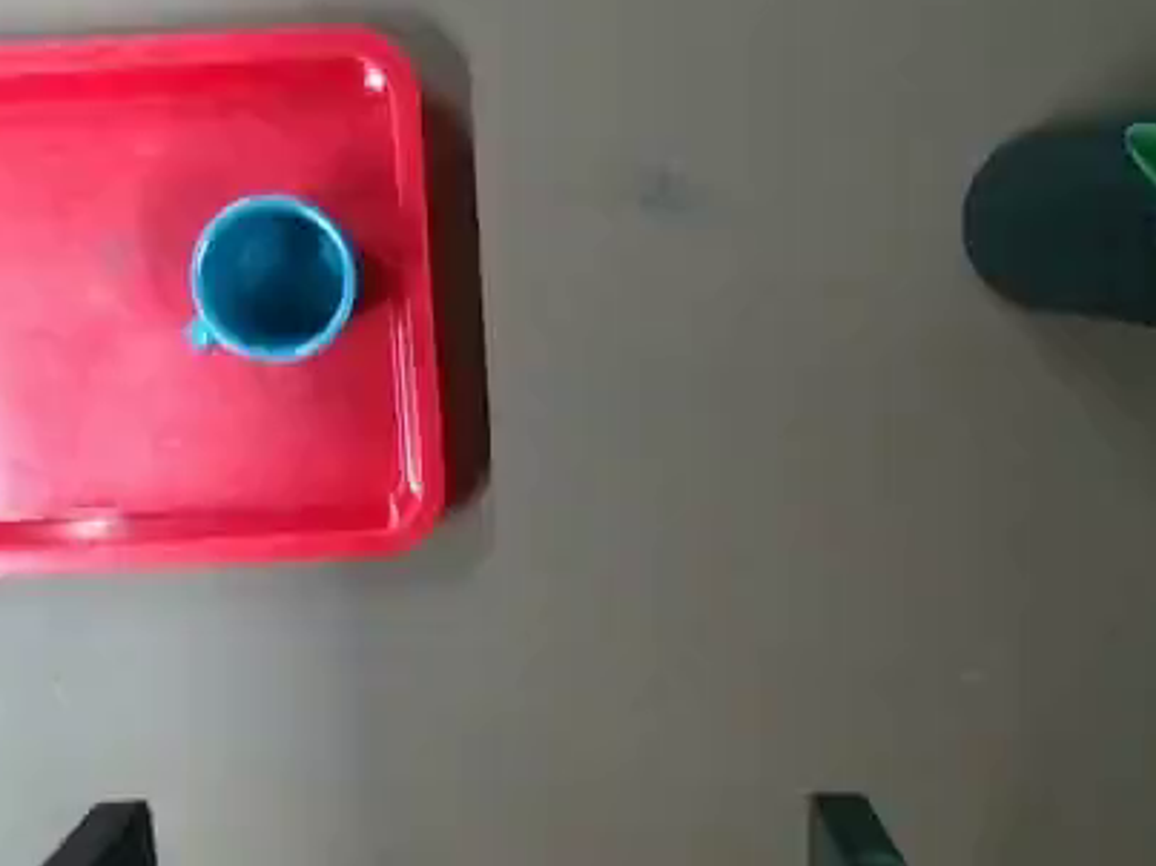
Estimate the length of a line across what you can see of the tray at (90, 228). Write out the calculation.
Actual size: about 26.3 cm
Edge pixels: (79, 40), (110, 566)
Size in the image = sqrt((110 - 79)^2 + (566 - 40)^2) = 527 px
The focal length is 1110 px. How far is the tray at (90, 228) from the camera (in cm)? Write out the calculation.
Depth = focal length * actual size / size in the image = 1110 * 26.3 / 527 = 55.4 cm
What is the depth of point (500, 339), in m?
0.589
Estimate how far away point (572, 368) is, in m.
0.592
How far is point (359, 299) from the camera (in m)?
0.582
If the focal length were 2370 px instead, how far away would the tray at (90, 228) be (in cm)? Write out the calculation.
Depth = focal length * actual size / size in the image = 2370 * 26.3 / 527 = 118.3 cm
